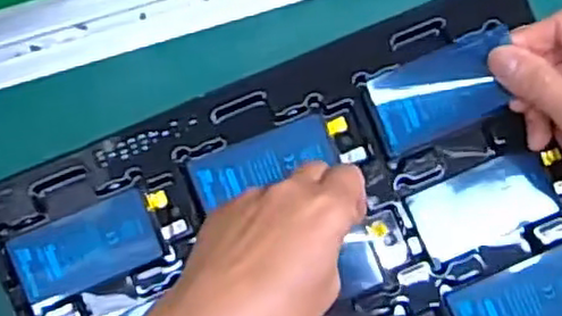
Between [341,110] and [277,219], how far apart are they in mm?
112

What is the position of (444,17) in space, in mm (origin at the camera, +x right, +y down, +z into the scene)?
(93, -78, 426)

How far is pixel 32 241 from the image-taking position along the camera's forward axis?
0.415 m

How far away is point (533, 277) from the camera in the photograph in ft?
1.338

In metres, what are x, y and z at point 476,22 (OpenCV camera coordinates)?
(0.111, -0.075, 0.424)

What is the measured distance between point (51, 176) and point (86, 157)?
0.88 inches

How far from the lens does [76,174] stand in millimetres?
422

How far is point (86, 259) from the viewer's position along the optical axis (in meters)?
0.414

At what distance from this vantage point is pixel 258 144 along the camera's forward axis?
16.74 inches

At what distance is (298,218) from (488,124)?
15.1 cm

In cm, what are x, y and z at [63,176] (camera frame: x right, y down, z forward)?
(-12.2, 1.2, 42.2)

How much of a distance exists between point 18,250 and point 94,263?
4.2 centimetres

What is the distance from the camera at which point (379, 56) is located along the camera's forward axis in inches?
16.70

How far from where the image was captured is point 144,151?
421 mm

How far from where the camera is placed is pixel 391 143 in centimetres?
41.9

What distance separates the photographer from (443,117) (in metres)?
0.423

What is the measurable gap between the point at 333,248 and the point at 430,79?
0.442 ft

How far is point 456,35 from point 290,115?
0.343ft
